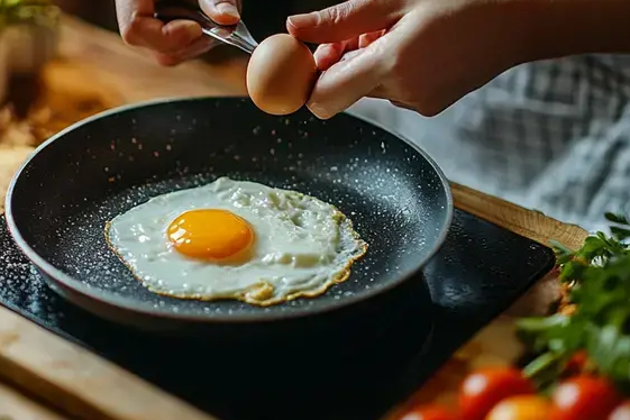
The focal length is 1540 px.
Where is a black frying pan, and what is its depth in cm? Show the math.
Position in the image: (203, 155)
Edge pixels: (7, 204), (449, 192)
Apparent size = √((449 - 7)² + (204 - 192)²) = 442 px
True size ≈ 25.0 cm
Distance from the camera = focal length × true size / apparent size = 1540 × 25.0 / 442 = 87.1 cm
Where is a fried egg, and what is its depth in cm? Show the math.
Position in the image: (236, 243)
Edge pixels: (108, 238), (365, 248)
Apparent size = √((365 - 108)² + (248 - 238)²) = 257 px
True size ≈ 13.7 cm
Distance from the camera = focal length × true size / apparent size = 1540 × 13.7 / 257 = 82.1 cm
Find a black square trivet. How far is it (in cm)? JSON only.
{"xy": [291, 362], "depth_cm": 73.9}
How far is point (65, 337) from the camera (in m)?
0.748
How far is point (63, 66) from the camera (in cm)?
104.1
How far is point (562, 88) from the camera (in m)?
0.971
